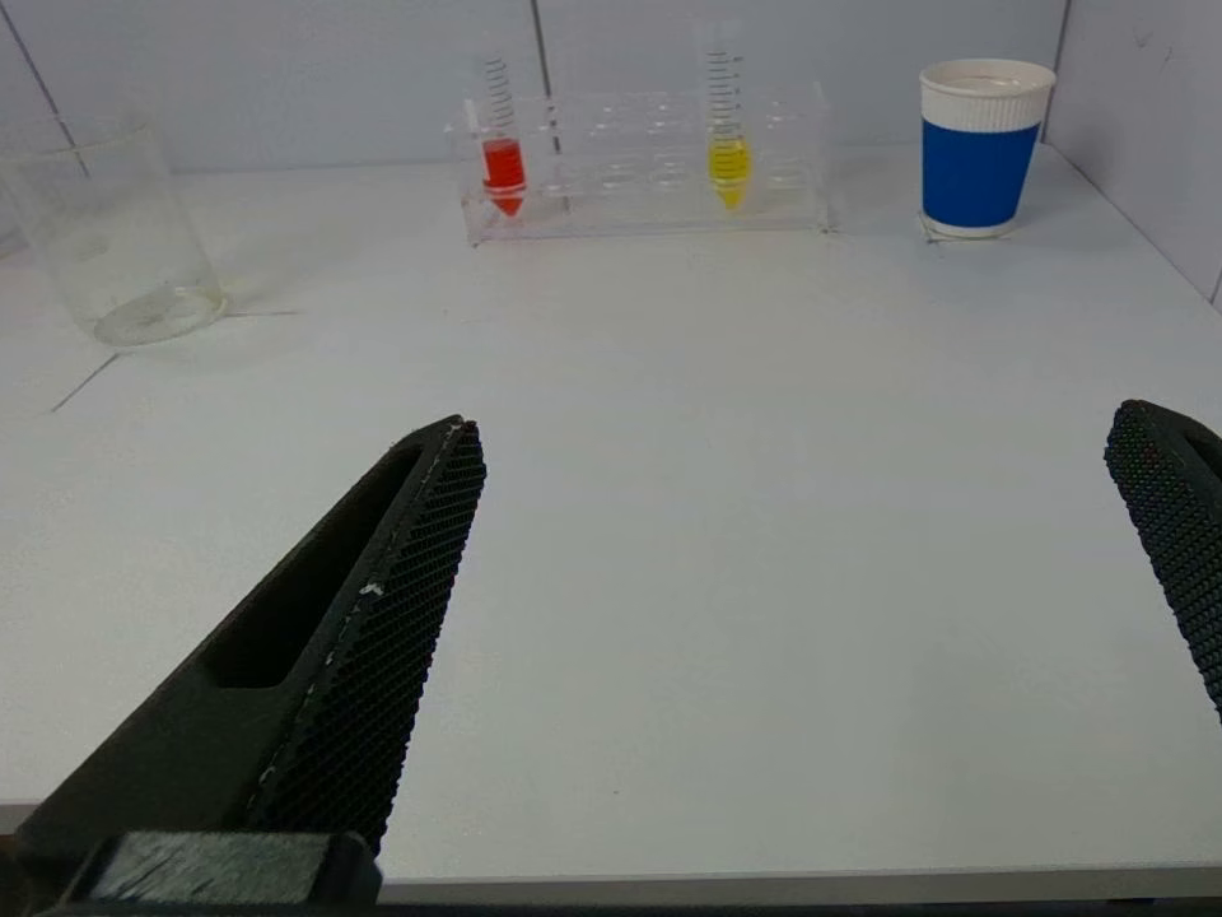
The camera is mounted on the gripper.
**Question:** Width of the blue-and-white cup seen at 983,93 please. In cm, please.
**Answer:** Roughly 6.3 cm

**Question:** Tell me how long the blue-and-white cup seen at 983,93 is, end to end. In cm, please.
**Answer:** Roughly 11.1 cm

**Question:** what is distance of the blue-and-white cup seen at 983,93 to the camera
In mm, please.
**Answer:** Roughly 458 mm

